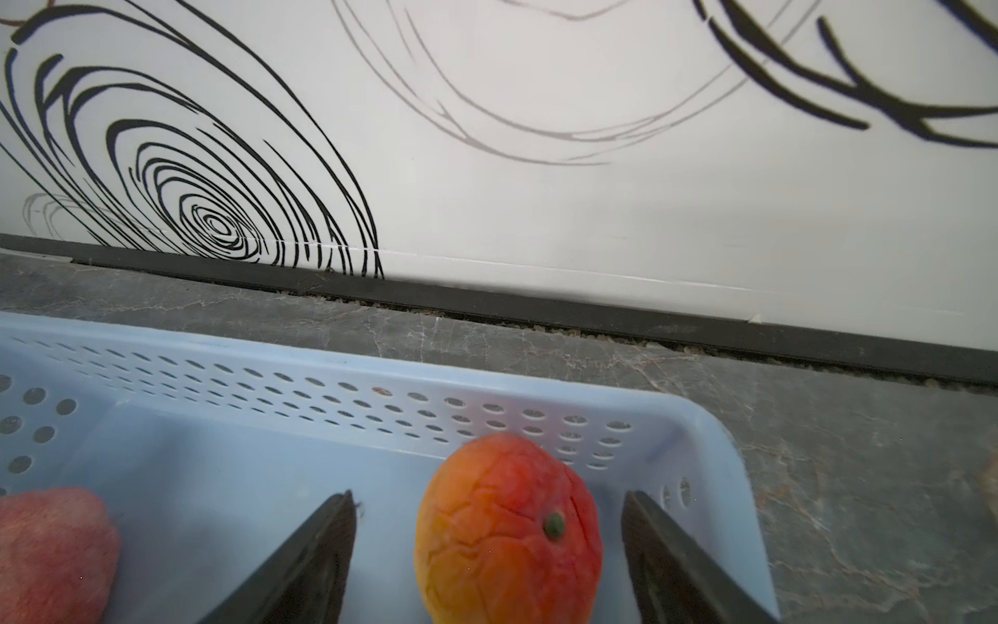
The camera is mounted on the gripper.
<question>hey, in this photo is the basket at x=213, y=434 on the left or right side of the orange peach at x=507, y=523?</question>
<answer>Left</answer>
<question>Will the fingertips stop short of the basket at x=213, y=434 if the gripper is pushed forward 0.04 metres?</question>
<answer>Yes</answer>
